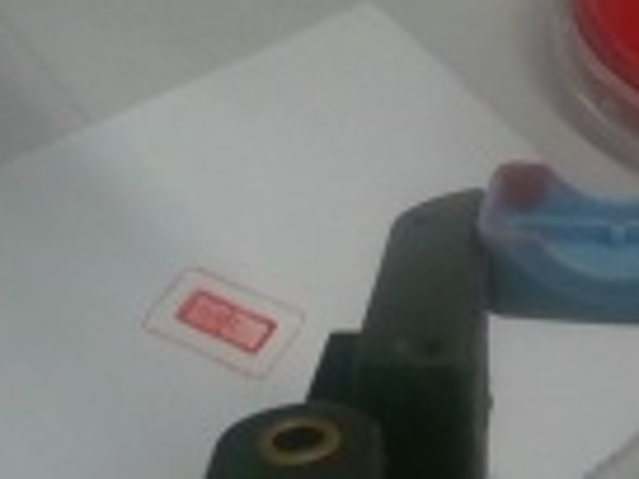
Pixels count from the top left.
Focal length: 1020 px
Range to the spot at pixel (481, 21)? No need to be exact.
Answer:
21 centimetres or so.
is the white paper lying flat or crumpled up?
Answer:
it's lying flat.
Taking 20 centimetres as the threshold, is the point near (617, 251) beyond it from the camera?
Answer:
No
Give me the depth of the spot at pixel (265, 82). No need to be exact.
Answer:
20 centimetres from the camera.
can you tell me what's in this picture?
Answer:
a dark gripper with a blue piece attached is over a sheet of white paper that has a red rectangular stamp mark on it, with part of a round red thing in a clear rim at the top right.
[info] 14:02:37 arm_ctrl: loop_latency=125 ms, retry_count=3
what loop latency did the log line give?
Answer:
125 ms
